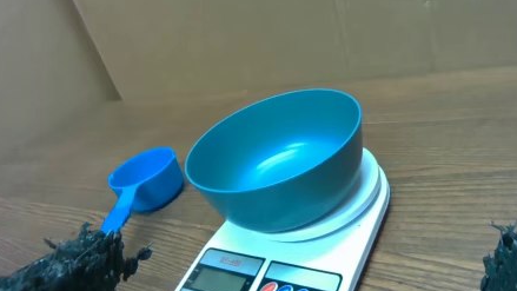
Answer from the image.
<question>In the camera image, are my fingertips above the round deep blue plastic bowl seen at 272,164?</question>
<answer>No.</answer>
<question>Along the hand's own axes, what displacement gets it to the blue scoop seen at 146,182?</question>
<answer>Left: 7.9 in, down: 7.8 in, forward: 12.2 in.</answer>
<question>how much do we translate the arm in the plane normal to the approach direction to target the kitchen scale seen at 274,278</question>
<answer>Left: 1.1 in, down: 7.1 in.</answer>
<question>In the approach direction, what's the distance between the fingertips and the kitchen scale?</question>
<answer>6.0 in.</answer>
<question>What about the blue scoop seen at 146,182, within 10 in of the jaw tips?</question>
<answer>No.</answer>
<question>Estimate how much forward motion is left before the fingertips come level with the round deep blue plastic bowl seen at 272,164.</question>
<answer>11.2 in.</answer>
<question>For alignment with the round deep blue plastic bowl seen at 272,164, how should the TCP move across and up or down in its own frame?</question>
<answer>Left: 1.7 in, down: 6.1 in.</answer>
